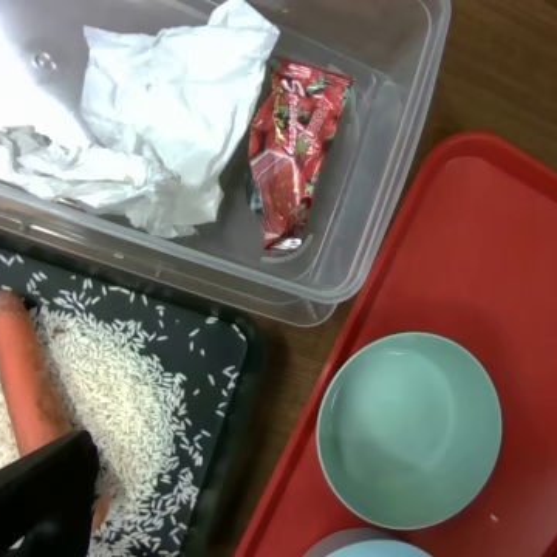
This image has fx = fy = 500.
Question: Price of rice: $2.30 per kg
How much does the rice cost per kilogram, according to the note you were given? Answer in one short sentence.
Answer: The rice costs $2.30 per kilogram.

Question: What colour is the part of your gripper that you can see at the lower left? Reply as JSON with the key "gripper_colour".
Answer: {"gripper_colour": "black"}

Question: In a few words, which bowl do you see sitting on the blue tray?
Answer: The tray is red; a pale green bowl

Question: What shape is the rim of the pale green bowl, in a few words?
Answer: Round, like a circle

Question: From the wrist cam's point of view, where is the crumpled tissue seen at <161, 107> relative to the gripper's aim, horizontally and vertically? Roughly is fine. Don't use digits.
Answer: left: four inches, up: one inch

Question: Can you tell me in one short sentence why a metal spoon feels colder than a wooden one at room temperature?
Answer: Metal conducts heat away from your hand faster than wood does.

